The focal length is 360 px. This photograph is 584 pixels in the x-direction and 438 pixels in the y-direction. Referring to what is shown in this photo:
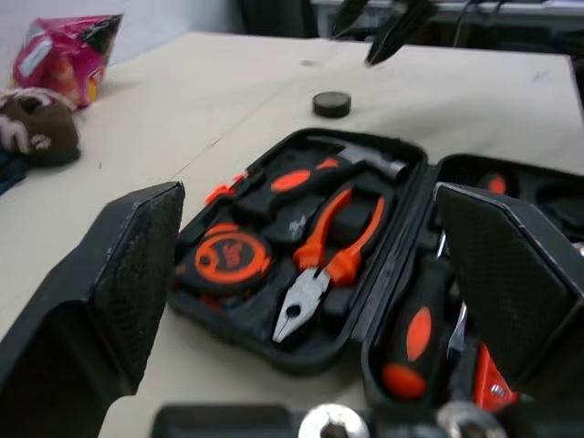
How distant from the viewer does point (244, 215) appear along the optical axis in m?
0.28

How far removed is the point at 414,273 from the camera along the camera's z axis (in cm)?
22.4

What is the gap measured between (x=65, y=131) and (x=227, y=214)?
0.28 metres

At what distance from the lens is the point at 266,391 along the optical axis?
0.677ft

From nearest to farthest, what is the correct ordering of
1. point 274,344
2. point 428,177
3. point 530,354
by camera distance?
point 530,354 < point 274,344 < point 428,177

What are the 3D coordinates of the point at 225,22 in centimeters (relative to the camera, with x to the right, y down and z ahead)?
(-16.4, -47.8, 86.7)

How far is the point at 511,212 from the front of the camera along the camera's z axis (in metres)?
0.07

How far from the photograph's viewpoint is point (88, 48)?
523mm

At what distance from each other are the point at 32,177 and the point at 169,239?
0.43 meters

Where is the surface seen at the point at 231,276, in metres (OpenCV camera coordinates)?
(-0.040, 0.038, 0.232)

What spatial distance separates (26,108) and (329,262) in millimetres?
400

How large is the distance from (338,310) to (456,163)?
187mm

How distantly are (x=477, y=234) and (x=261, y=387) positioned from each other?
172 mm

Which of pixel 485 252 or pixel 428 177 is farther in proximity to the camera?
pixel 428 177

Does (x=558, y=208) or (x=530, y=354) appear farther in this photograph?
(x=558, y=208)

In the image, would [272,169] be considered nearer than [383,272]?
No

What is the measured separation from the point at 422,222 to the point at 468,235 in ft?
0.59

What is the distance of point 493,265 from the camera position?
0.239 feet

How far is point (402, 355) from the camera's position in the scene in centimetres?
18.5

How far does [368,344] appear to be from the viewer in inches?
7.62

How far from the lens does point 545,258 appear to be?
61 mm

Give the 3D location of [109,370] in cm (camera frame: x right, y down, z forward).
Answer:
(-3.3, 2.7, 6.3)

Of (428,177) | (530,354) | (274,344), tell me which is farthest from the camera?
(428,177)
